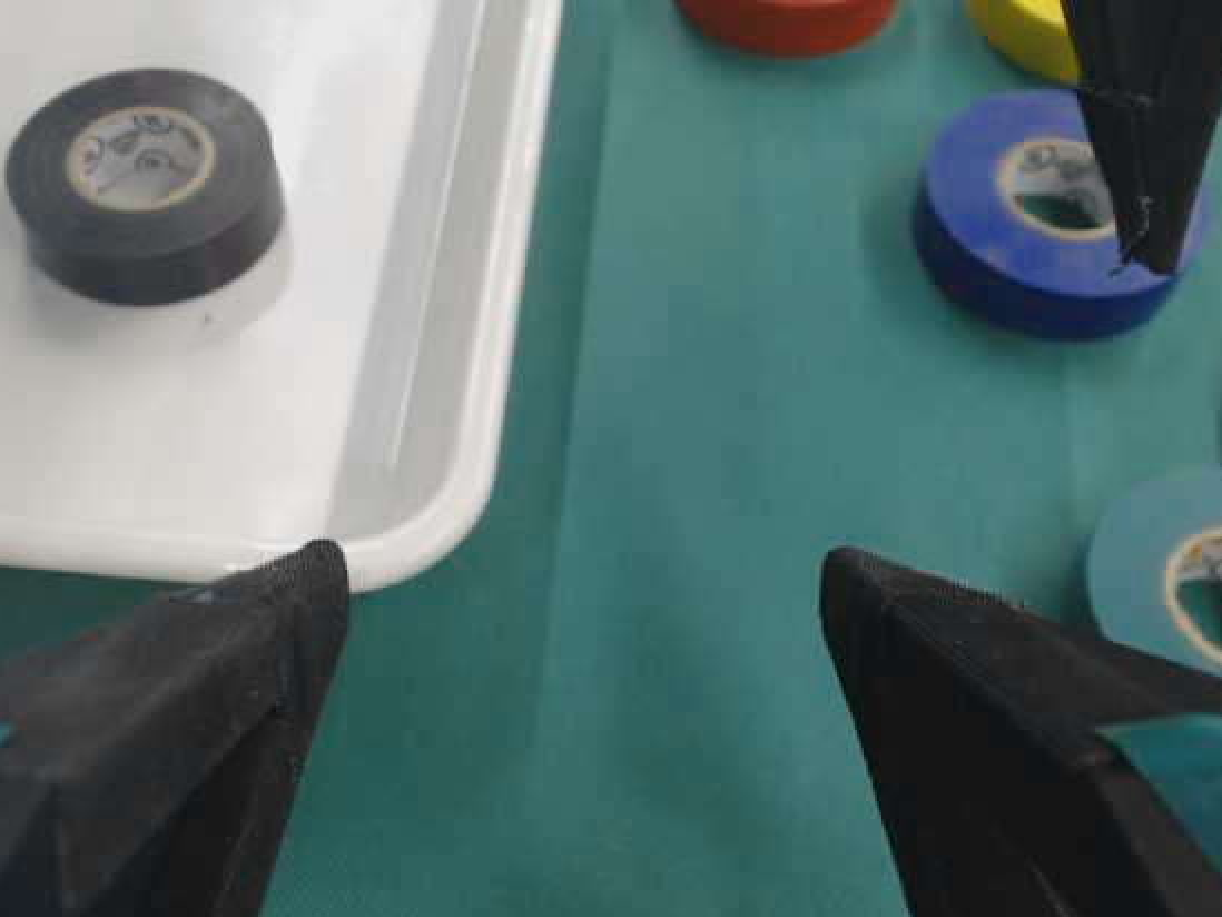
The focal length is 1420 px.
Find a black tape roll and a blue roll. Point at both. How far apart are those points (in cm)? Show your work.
Black tape roll: pixel (143, 179), depth ≈ 38.0 cm
Blue roll: pixel (1013, 221), depth ≈ 36.7 cm
Difference in the image plane ≈ 23.0 cm
Depth difference = 38.0 - 36.7 = 1.3 cm
Distance = √(difference in the image plane² + depth difference²) = √(23.0² + 1.3²) = 23.0 cm
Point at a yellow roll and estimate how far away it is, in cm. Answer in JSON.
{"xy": [1025, 45], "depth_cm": 41.9}
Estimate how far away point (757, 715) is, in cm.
31.1
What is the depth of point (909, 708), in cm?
13.5
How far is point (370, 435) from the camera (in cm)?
34.5
